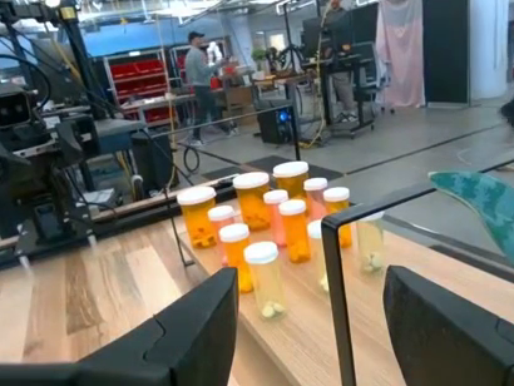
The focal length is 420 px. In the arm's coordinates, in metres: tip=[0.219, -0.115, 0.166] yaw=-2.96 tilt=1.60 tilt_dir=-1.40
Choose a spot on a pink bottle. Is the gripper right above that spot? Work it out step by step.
Pink bottle: pixel (275, 196)
Spot straight below the gripper: below the image
Gap right in the image ≈ -0.021 m
Gap up in the image ≈ 0.397 m
Image right, in the arm's axes = (cos(yaw), sin(yaw)) = (cos(-2.96), sin(-2.96)) = (-0.984, -0.181)
Image up, in the arm's axes = (-sin(yaw), cos(yaw)) = (0.181, -0.984)
Move = gap right · image right + gap up · image up = -0.021 · (-0.984, -0.181) + 0.397 · (0.181, -0.984) = (0.093, -0.387) m
Target = tip + move = (0.219, -0.115) + (0.093, -0.387) = (0.312, -0.502) m
Length of the move = √(0.093² + (-0.387)²) = 0.398 m
Lined up (within 0.02 m)? 0.398 ≥ 0.02, so no
